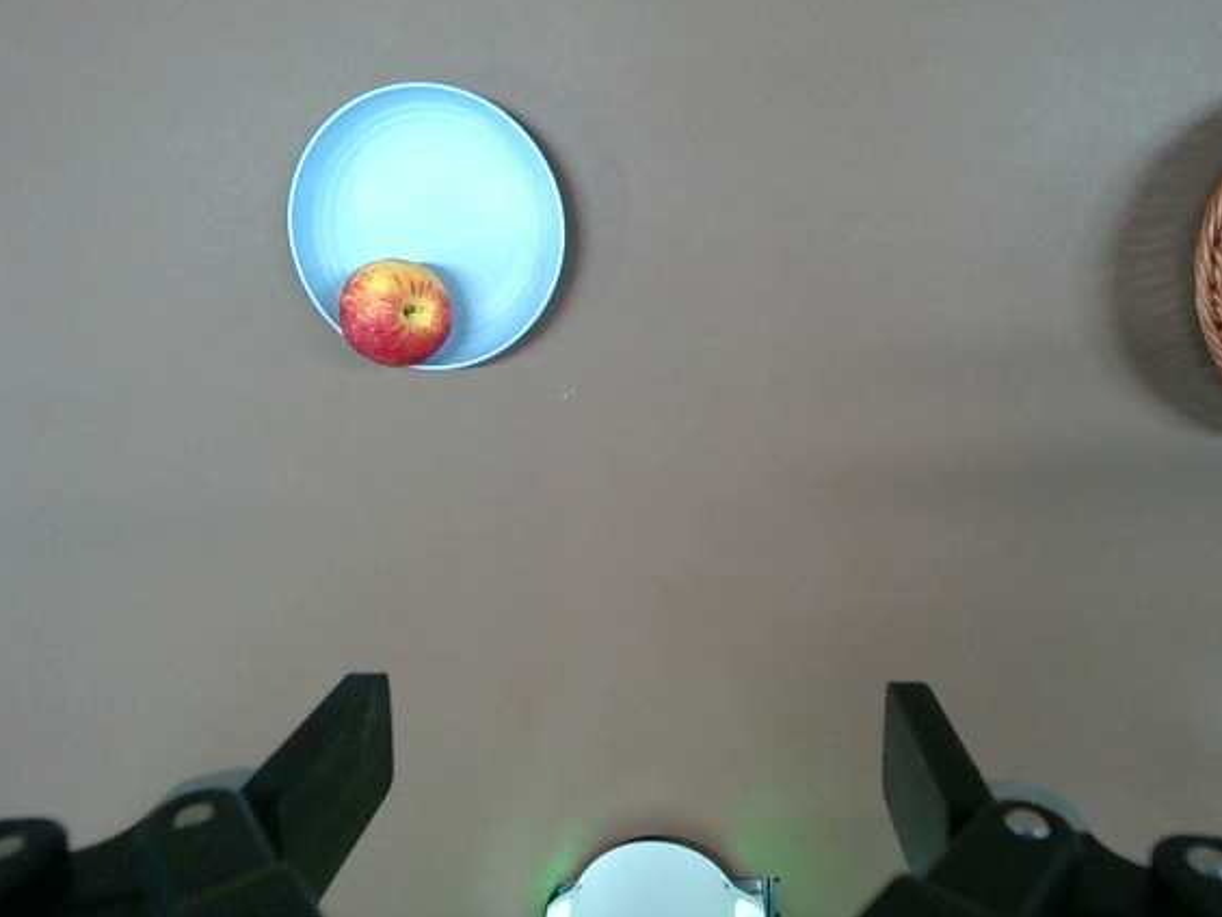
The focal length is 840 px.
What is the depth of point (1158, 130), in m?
0.583
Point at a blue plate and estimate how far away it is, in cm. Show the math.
Pixel: (418, 174)
Opposite edges: (298, 163), (557, 282)
Apparent span = sqrt((557 - 298)**2 + (282 - 163)**2) = 285 px
Real span ~ 20.1 cm
Depth = focal length * real span / apparent span = 840 * 20.1 / 285 = 59.2 cm
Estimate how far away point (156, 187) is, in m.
0.614
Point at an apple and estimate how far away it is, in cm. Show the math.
Pixel: (394, 303)
Opposite edges: (340, 311), (450, 311)
Apparent span = 450 - 340 = 110 px
Real span ~ 7.3 cm
Depth = focal length * real span / apparent span = 840 * 7.3 / 110 = 55.7 cm
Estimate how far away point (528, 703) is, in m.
0.688
